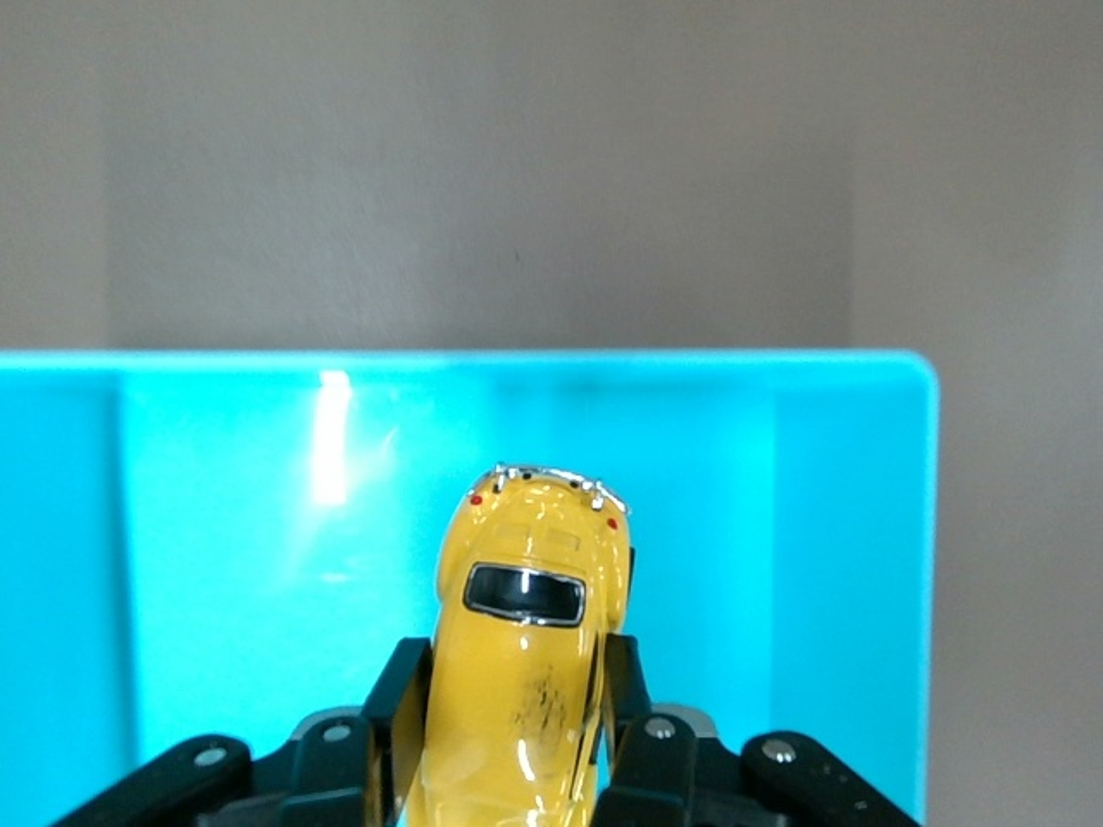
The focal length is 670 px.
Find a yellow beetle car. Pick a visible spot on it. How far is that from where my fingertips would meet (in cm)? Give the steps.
Where the fingertips would meet: pixel (514, 673), depth ≈ 16.4 cm
Yellow beetle car: pixel (535, 576), depth ≈ 14.2 cm
Ahead = object depth - fingertip depth = 14.2 - 16.4 = -2.2 cm
Right of the fingertips ≈ 0.6 cm
Down from the fingertips ≈ -2.9 cm
Distance = sqrt(ahead^2 + right^2 + down^2) = sqrt((-2.2)^2 + 0.6^2 + (-2.9)^2) = 3.7 cm
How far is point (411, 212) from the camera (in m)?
0.290
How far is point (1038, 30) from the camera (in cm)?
33.1
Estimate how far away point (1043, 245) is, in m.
0.339
